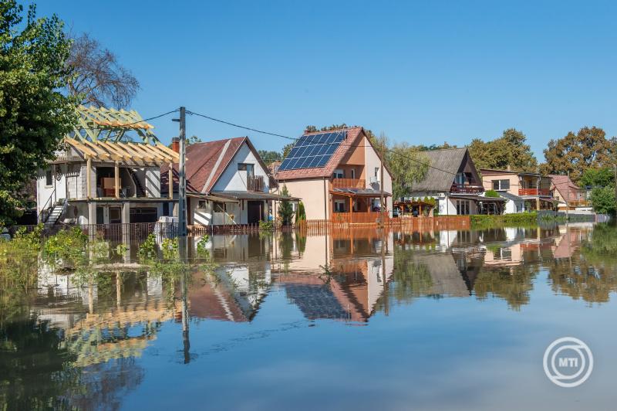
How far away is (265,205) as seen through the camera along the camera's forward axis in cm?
4981

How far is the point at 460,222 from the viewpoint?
190 feet

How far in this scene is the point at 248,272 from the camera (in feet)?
56.3

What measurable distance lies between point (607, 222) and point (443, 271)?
158ft

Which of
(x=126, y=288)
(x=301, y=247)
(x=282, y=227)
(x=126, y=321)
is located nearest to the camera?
(x=126, y=321)

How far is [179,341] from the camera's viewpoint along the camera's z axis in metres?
8.66

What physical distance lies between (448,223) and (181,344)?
49656mm

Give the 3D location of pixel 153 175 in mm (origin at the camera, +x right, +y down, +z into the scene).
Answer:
(-10515, -2019, 43156)

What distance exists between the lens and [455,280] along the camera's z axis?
15.1 meters

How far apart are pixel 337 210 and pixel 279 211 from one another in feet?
25.5

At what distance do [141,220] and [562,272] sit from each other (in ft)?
106

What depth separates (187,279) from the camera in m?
15.1

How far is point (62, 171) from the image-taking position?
39.9 m

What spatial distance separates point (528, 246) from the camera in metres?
27.6

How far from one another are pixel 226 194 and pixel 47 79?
31.0 m

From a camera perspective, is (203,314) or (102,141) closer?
(203,314)

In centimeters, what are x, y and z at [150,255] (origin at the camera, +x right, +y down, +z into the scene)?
(-488, 154, 1964)

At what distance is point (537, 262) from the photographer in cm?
1953

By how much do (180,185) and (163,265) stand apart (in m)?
15.3

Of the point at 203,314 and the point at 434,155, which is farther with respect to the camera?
the point at 434,155

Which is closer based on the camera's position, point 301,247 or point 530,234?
point 301,247

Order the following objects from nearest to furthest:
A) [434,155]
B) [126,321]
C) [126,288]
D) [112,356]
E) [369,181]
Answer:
[112,356] < [126,321] < [126,288] < [369,181] < [434,155]

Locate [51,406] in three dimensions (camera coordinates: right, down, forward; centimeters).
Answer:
(-246, 193, 608)
